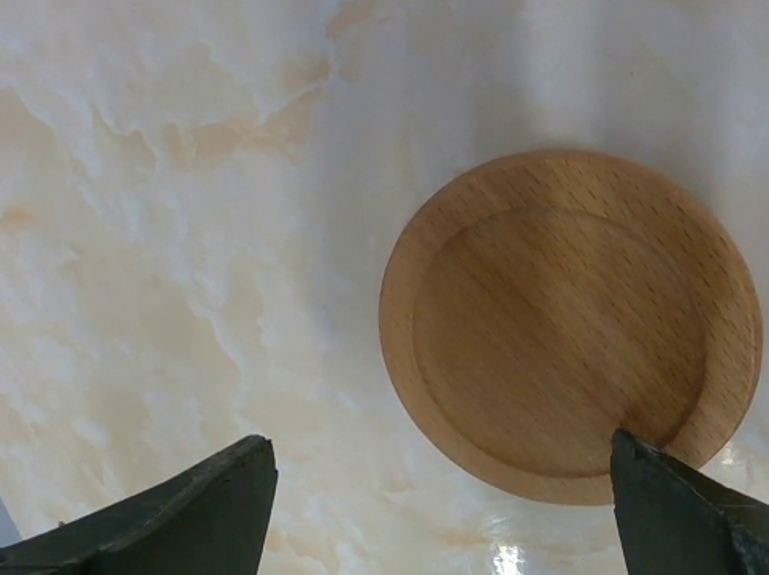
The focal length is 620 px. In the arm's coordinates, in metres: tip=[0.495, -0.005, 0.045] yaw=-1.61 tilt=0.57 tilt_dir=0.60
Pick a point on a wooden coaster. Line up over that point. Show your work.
Wooden coaster: at (566, 301)
Going straight down, the gripper lands at: (468, 412)
Error right in the picture ≈ 0.024 m
Error up in the picture ≈ 0.034 m
Picture right, in the arm's axes = (cos(yaw), sin(yaw)) = (cos(-1.61), sin(-1.61)) = (-0.039, -0.999)
Picture up, in the arm's axes = (-sin(yaw), cos(yaw)) = (0.999, -0.039)
Move = error right × picture right + error up × picture up = 0.024 × (-0.039, -0.999) + 0.034 × (0.999, -0.039) = (0.033, -0.025) m
Target = tip + move = (0.495, -0.005) + (0.033, -0.025) = (0.528, -0.030) m
Distance to move = √(0.033² + (-0.025)²) = 0.041 m
Already lined up (within 0.02 m)? 0.041 ≥ 0.02, so no
